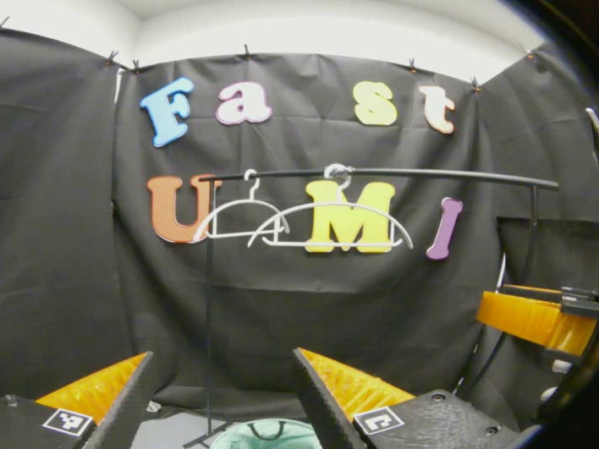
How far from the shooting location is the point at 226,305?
1.01 meters

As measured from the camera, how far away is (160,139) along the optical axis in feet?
3.20

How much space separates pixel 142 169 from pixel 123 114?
32.7 centimetres

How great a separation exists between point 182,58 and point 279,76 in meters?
0.51

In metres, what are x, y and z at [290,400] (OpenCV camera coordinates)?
(0.024, 0.928, 1.029)

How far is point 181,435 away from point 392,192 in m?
1.49

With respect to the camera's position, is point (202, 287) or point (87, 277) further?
point (202, 287)

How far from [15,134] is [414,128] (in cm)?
145.1

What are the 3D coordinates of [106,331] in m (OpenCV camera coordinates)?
(-0.754, 0.503, 0.805)

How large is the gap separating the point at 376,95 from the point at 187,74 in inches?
32.38

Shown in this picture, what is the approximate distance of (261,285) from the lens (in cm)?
100.1

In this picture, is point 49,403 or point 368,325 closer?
point 49,403

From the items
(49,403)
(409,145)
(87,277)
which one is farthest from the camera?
(409,145)

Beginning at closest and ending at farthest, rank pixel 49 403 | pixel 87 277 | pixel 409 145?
1. pixel 49 403
2. pixel 87 277
3. pixel 409 145

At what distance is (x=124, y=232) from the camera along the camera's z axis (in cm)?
96.8

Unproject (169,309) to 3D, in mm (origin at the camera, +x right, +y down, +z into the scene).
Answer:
(-549, 424, 1023)

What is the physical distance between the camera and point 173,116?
970 mm

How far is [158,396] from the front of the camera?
92.4 cm

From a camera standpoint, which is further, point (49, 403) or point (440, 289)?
point (440, 289)

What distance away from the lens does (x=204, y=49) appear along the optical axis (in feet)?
3.30

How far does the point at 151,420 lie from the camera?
82.9cm

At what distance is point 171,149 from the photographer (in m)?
0.99

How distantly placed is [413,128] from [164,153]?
3.395 feet
